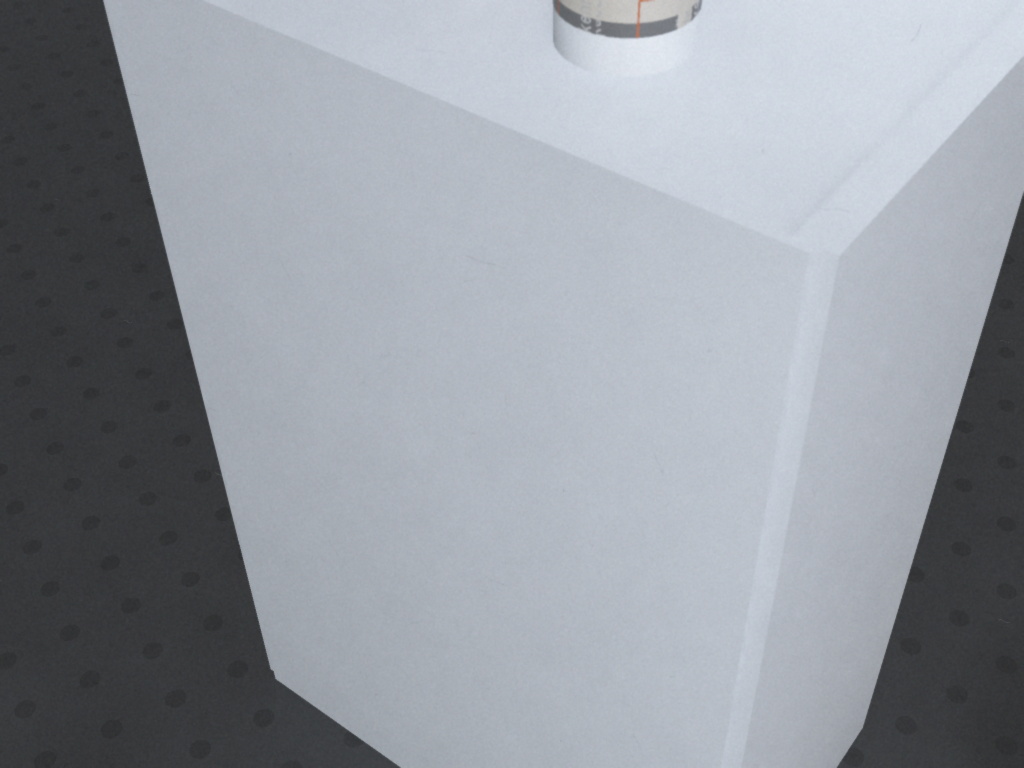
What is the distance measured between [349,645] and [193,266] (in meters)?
0.263

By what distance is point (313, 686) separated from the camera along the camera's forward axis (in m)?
0.874

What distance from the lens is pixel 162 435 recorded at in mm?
1071

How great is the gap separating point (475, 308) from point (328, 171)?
0.079 metres

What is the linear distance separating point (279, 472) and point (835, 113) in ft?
1.232

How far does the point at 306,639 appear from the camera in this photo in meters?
0.835

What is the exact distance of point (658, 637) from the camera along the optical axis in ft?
1.913

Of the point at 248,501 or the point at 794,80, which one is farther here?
the point at 248,501

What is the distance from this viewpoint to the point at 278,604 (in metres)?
0.830

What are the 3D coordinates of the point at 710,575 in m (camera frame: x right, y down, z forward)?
(0.077, 0.075, 0.533)

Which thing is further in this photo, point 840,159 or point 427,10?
point 427,10

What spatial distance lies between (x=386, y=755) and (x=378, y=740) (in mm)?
14

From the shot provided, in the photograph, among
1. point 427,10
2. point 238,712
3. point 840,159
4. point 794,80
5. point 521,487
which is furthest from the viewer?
point 238,712

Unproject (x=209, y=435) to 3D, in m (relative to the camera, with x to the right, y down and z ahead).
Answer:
(-0.237, 0.040, 1.070)

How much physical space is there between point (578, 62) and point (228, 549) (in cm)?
60.3

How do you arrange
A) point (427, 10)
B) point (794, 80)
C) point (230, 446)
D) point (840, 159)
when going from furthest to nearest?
point (230, 446)
point (427, 10)
point (794, 80)
point (840, 159)

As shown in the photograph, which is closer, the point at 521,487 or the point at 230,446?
the point at 521,487

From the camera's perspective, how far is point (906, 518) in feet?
2.240

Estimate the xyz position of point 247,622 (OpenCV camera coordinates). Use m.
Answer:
(-0.182, 0.164, 0.942)

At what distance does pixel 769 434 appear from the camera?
46.4cm

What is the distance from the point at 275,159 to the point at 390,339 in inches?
3.47

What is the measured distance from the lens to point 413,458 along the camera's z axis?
62.4cm

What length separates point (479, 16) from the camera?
0.509 meters
